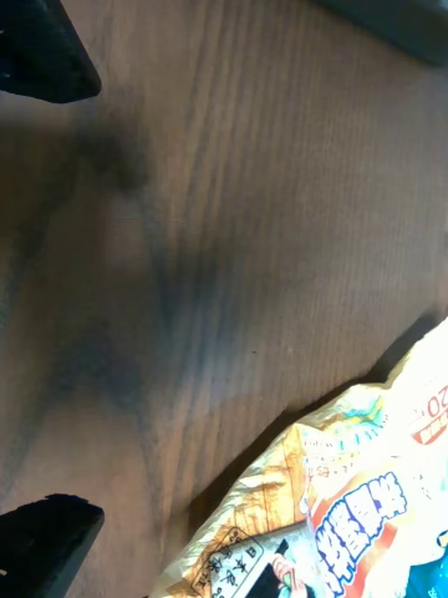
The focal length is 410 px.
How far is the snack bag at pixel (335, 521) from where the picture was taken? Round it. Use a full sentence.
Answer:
From where the picture was taken, the snack bag at pixel (335, 521) is about 19 cm away.
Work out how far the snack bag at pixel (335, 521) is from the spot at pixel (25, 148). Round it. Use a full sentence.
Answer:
The 3D distance between the snack bag at pixel (335, 521) and the spot at pixel (25, 148) comes to 21 cm.
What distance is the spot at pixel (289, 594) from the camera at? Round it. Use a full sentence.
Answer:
The distance between the camera and the spot at pixel (289, 594) comes out to 15 cm.
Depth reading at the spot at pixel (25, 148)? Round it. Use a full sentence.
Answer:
Along the camera's viewing axis, the spot at pixel (25, 148) is 15 cm out.
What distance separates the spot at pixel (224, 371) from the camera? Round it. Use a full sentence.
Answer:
From the viewpoint of this photo, the spot at pixel (224, 371) is 20 cm away.
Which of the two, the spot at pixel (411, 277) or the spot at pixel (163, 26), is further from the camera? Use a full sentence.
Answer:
In this photo, of the spot at pixel (411, 277) and the spot at pixel (163, 26), the more distant one is the spot at pixel (411, 277).
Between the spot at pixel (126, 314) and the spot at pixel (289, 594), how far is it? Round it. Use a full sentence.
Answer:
The straight-line distance between the spot at pixel (289, 594) and the spot at pixel (126, 314) is 12 cm.
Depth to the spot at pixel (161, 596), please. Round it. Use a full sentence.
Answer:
Measured from the camera, the spot at pixel (161, 596) is 15 cm away.
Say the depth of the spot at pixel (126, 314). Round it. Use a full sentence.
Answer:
The spot at pixel (126, 314) lies at roughly 17 cm from the camera.
